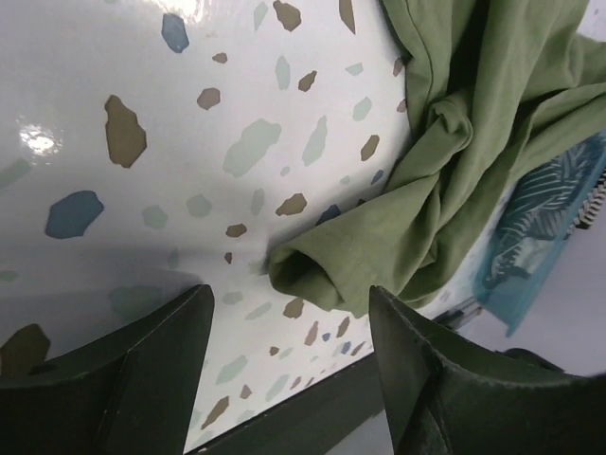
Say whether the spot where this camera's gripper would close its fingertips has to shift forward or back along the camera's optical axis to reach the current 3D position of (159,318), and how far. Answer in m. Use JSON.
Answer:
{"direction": "back", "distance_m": 0.045}

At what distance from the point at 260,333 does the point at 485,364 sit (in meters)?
0.139

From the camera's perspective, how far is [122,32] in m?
0.090

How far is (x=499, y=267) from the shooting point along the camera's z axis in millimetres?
514

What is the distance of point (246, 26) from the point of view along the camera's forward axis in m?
0.113

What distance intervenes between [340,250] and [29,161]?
11.9cm

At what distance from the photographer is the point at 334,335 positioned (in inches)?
10.54

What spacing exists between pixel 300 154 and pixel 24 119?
0.316 feet

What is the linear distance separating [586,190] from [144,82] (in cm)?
50.1

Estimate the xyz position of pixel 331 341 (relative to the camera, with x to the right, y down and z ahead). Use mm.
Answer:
(17, 81, 270)

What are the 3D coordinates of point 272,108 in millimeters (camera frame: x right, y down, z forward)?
(-13, -45, 135)

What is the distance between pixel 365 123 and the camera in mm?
182

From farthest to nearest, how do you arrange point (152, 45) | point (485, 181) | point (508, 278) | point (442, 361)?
point (508, 278) > point (485, 181) > point (152, 45) > point (442, 361)

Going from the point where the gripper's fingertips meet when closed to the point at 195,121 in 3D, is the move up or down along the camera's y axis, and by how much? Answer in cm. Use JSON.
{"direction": "up", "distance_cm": 5.8}

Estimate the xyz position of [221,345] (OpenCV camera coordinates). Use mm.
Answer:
(-42, 54, 174)

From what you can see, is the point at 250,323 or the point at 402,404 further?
the point at 250,323

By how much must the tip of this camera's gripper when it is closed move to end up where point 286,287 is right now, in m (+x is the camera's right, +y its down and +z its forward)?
(-0.002, 0.002, 0.025)

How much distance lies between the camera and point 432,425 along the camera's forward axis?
7.8 centimetres

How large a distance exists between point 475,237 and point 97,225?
0.244 metres

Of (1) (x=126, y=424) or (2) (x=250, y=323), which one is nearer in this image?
(1) (x=126, y=424)

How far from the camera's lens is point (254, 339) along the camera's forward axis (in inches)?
7.59

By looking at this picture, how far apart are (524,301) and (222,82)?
50.3 cm

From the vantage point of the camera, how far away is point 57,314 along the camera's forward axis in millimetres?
109

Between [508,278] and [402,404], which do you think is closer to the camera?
[402,404]

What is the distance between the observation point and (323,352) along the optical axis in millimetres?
266

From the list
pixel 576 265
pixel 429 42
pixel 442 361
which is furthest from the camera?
pixel 576 265

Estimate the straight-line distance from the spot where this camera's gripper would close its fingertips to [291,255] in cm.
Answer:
2.8
